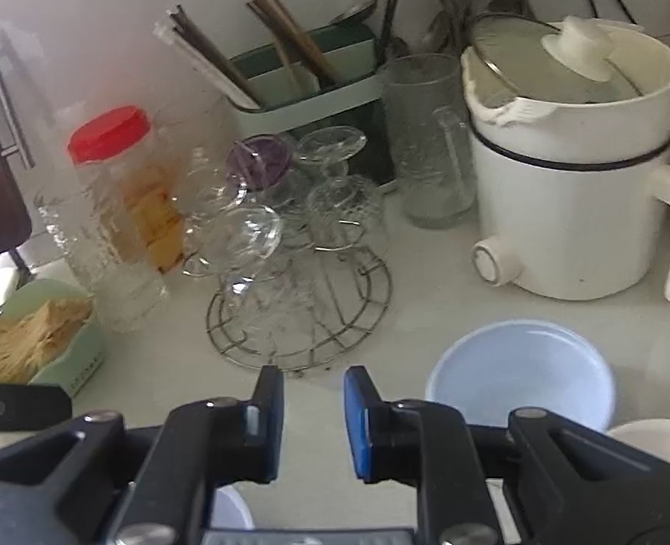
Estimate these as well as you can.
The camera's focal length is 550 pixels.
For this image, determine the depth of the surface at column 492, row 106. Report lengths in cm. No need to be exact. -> Approximately 36 centimeters.
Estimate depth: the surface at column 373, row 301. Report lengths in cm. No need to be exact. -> It's roughly 47 centimeters from the lens.
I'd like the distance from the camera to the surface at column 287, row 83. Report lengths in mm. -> I'd estimate 542 millimeters.
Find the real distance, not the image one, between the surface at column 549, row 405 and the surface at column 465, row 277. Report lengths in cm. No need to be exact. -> Roughly 15 centimeters.
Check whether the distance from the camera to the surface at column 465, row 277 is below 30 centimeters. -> no
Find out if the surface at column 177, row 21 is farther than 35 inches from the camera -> no
